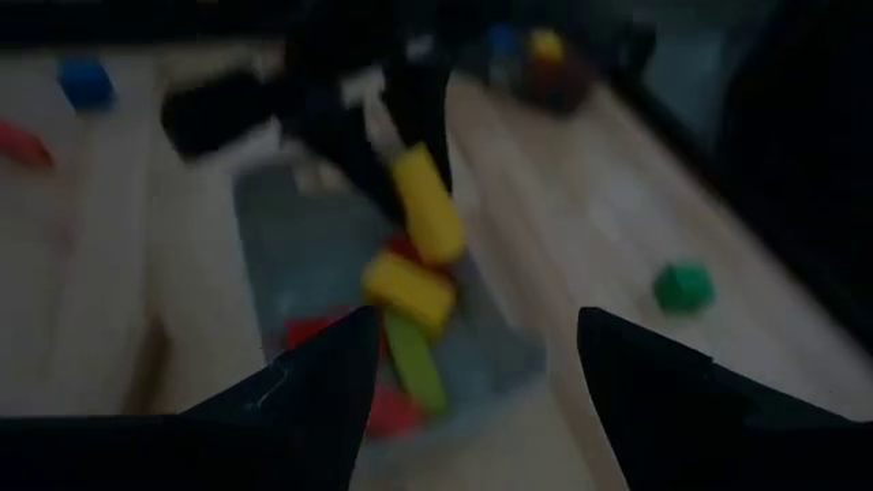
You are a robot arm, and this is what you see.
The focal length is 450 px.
Was the camera aimed too far left to have the blue block located at (83, 79) centred? Answer: no
If this camera image were flipped horizontally twice, which side of the small green cube located at (684, 288) would the blue block located at (83, 79) be on: left or right? Answer: left
Would moving the long yellow wooden block located at (401, 284) a bit to the right, as the camera sees it, bring it sideways closer to the small green cube located at (684, 288)? Answer: yes
